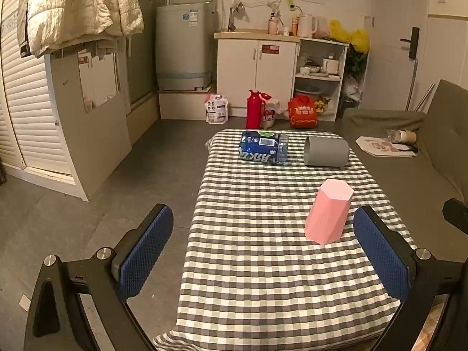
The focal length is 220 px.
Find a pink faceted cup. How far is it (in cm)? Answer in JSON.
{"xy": [329, 211], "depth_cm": 30.3}
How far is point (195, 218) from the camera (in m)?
0.359
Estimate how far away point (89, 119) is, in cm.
94.9
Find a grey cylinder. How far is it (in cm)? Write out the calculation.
Position in the image: (326, 151)
Edges: (325, 166), (327, 136)
Size in the image = √((327 - 325)² + (166 - 136)²) = 30 px
True size ≈ 7.1 cm
Distance from the camera = focal length × true size / size in the image = 220 × 7.1 / 30 = 52.1 cm
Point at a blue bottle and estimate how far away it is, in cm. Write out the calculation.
Position in the image: (264, 148)
Edges: (239, 143), (287, 150)
Size in the image = √((287 - 239)² + (150 - 143)²) = 49 px
True size ≈ 11.1 cm
Distance from the camera = focal length × true size / size in the image = 220 × 11.1 / 49 = 49.8 cm
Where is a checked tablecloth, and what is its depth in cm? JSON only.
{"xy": [271, 276], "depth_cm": 27.4}
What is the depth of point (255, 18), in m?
2.038
